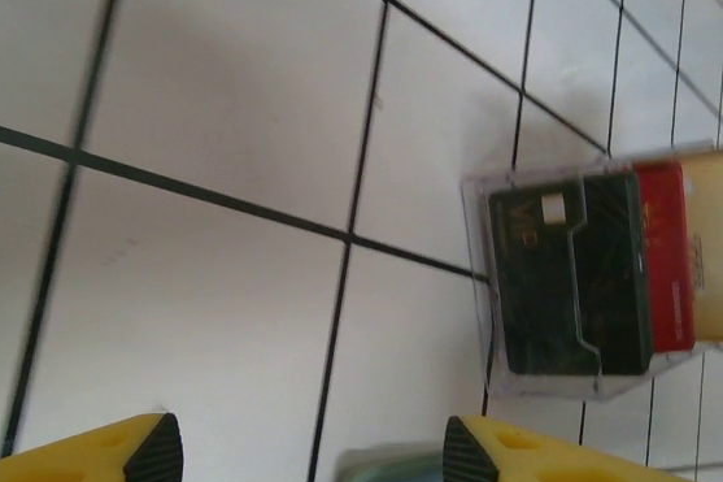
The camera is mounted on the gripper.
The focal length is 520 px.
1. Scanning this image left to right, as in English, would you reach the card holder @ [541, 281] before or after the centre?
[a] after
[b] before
[a] after
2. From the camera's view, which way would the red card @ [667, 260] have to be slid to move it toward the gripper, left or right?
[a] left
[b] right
[a] left
